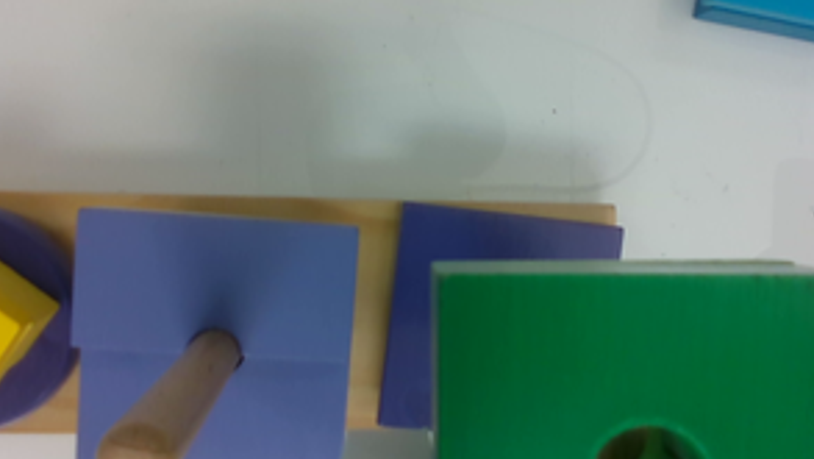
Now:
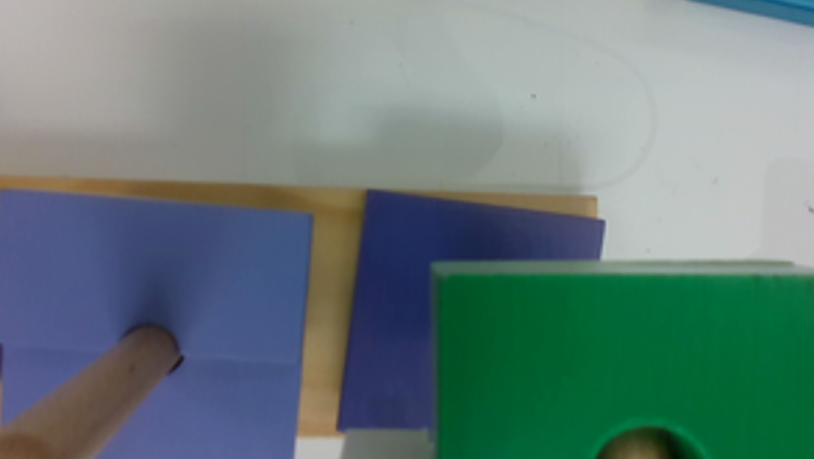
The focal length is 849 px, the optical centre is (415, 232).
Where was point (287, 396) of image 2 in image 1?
[337, 393]
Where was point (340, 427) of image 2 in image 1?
[380, 421]
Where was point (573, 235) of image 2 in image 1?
[593, 241]
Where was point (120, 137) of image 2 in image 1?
[172, 155]
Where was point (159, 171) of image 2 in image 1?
[208, 186]
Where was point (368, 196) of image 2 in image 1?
[403, 207]
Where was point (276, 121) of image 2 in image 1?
[315, 138]
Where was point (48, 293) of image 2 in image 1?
[124, 301]
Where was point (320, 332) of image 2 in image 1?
[359, 334]
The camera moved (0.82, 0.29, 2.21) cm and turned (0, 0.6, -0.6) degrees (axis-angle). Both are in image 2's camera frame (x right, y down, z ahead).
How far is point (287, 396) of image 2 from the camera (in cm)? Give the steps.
Match in image 1: (337, 393)
Lens distortion: small
Without the rotation = (337, 393) rotated by (0, -0.6, 0.6) degrees = (326, 392)
Shift in x = 326 - 287 = 39 px
Pixels from centre = 326 - 415 = -89 px
Depth = (focal length * move right - pixels from centre * move ahead) / shift = (849 * 0.82 - (-89) * 2.21) / 39 = (696.18 - (-196.69)) / 39 = 892.87 / 39 = 22.9 cm
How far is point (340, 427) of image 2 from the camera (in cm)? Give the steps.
Match in image 1: (380, 421)
Lens distortion: small
Without the rotation = (380, 421) rotated by (0, -0.6, 0.6) degrees = (369, 421)
Shift in x = 369 - 340 = 29 px
Pixels from centre = 369 - 415 = -46 px
Depth = (focal length * move right - pixels from centre * move ahead) / shift = (849 * 0.82 - (-46) * 2.21) / 29 = (696.18 - (-101.66)) / 29 = 797.84 / 29 = 27.5 cm
